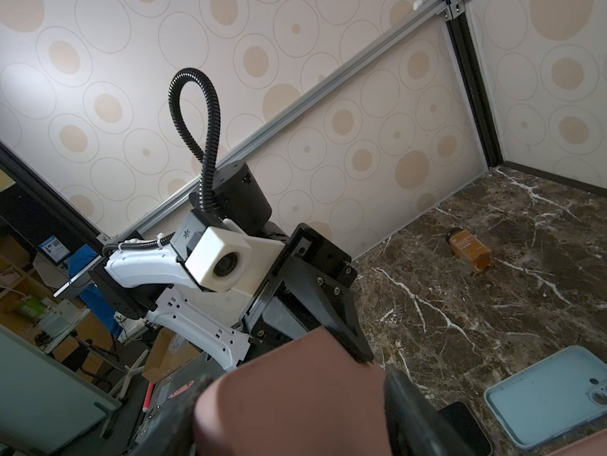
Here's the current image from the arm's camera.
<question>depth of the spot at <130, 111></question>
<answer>It's about 64.3 cm away.</answer>
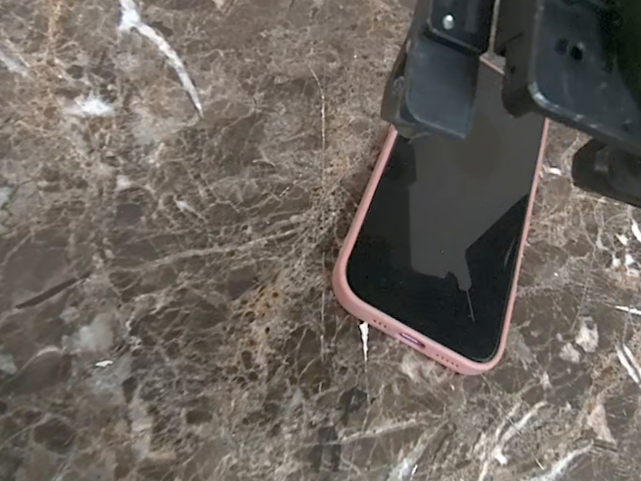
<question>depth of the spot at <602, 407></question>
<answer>It's about 25.4 cm away.</answer>
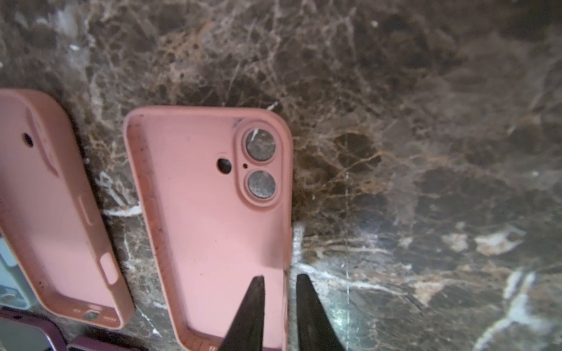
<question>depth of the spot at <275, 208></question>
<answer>It's about 9.4 cm away.</answer>
